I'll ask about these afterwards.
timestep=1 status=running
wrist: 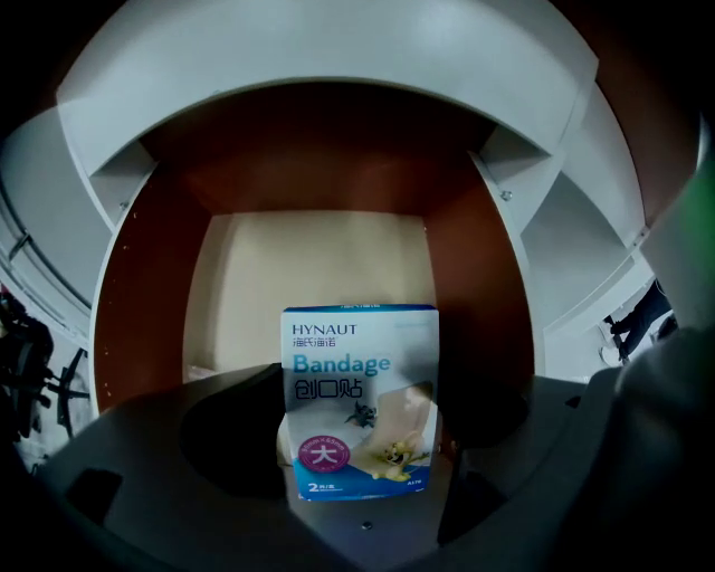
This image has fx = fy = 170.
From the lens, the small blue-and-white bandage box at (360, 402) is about 3.6 inches away.
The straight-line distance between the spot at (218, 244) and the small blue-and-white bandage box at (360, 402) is 8.6 inches.
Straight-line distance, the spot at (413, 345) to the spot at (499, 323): 2.5 inches.
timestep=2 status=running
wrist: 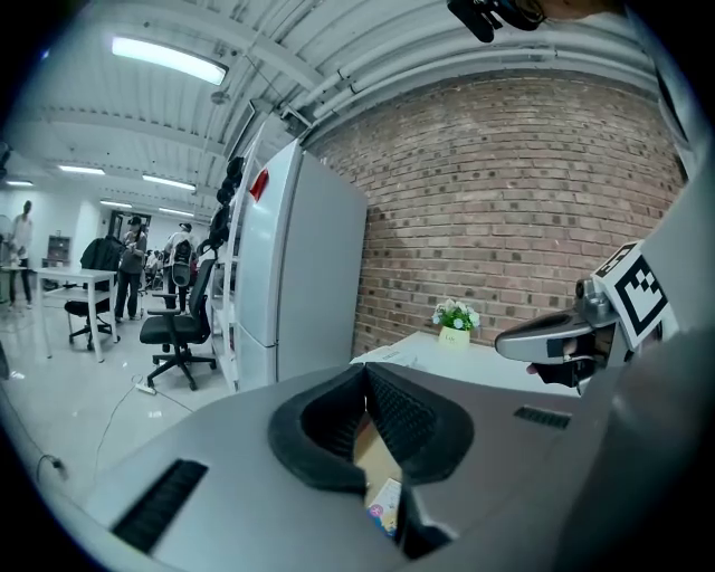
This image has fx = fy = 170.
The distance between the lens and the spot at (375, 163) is 40.6 inches.
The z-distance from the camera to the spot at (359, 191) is 35.4 inches.
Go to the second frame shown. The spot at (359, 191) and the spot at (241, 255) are 29.0 inches apart.
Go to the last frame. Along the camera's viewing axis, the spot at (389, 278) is 37.2 inches out.
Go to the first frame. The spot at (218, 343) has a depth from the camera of 5.3 inches.
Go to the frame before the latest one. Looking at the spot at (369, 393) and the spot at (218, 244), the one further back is the spot at (218, 244).
